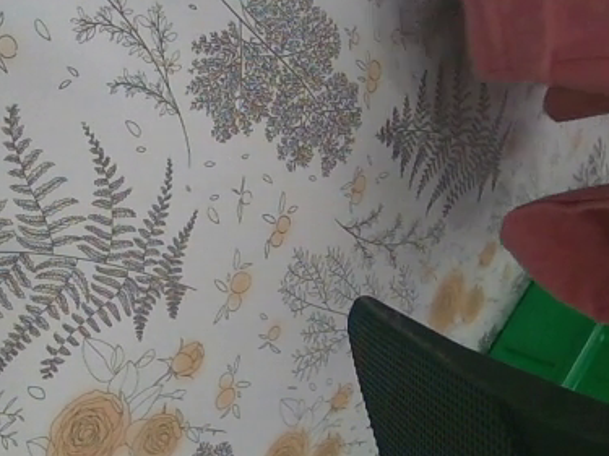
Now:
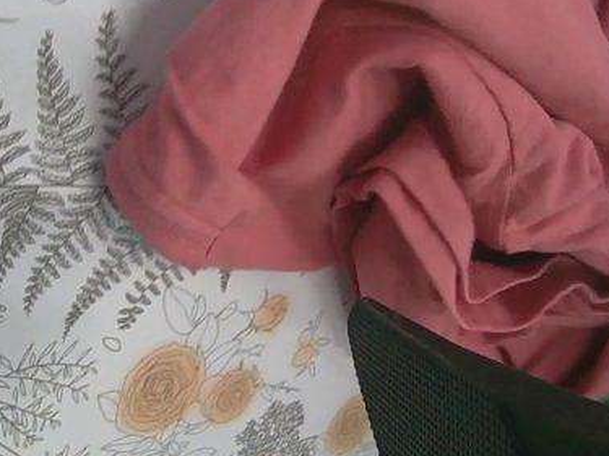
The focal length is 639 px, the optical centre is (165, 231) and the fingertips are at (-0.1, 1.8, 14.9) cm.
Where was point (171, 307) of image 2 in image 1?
[90, 357]
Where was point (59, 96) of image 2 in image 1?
out of view
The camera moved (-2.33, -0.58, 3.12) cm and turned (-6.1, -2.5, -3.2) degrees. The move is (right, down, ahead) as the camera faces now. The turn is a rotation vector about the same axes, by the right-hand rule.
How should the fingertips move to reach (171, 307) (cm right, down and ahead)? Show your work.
Same point in image 1: (90, 357)
Lens distortion: small
With the camera's turn undone = (90, 357) rotated by (6.1, 2.5, 3.2) degrees = (114, 284)
Shift in x = 114 - 171 = -57 px
Pixels from centre = 114 - 165 = -51 px
Depth = (focal length * move right - pixels from centre * move ahead) / shift = (639 * (-2.33) - (-51) * 3.12) / (-57) = (-1488.87 - (-159.12)) / (-57) = -1329.75 / (-57) = 23.3 cm
Right of the camera = (x - centre x) * depth / focal length = (171 - 165) * 23.3 / 639 = 0.2 cm
Down from the camera = (y - centre y) * depth / focal length = (307 - 231) * 23.3 / 639 = 2.8 cm
From the fingertips = (right, down, depth) - fingertips = (0.2, 2.8, 23.3) - (-0.1, 1.8, 14.9) = (0.3, 1.0, 8.4) cm
Between the fingers? no
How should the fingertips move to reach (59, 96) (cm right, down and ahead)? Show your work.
Same point in image 1: out of view, so can't triangulate
Depth by eye: about 17.8 cm
Right of the camera = (x - centre x) * depth / focal length = (59 - 165) * 17.8 / 639 = -3.0 cm
Down from the camera = (y - centre y) * depth / focal length = (96 - 231) * 17.8 / 639 = -3.8 cm
From the fingertips = (right, down, depth) - fingertips = (-3.0, -3.8, 17.8) - (-0.1, 1.8, 14.9) = (-2.9, -5.6, 2.9) cm
Between the fingers? no
